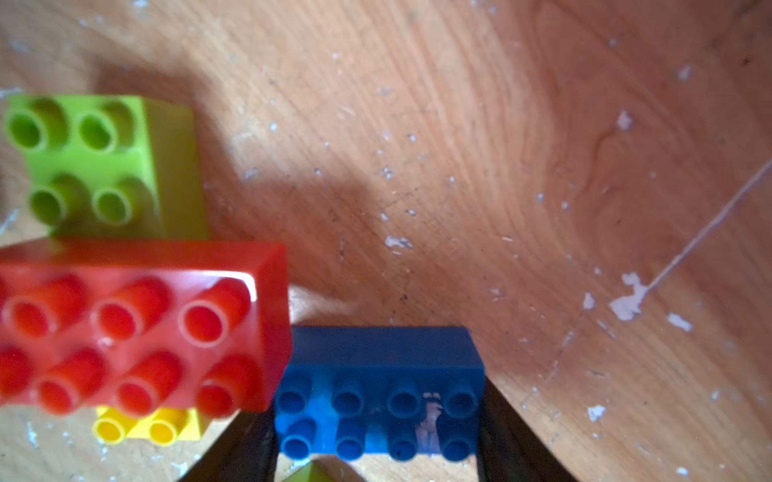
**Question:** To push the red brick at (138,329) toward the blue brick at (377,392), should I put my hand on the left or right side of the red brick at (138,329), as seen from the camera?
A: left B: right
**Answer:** A

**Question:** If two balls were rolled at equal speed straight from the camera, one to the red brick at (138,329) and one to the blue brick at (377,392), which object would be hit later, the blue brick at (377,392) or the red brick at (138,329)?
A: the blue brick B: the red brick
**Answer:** A

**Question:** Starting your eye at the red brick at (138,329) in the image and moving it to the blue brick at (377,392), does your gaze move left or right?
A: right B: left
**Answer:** A

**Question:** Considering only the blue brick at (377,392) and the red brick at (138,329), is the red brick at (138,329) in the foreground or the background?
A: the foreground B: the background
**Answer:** A

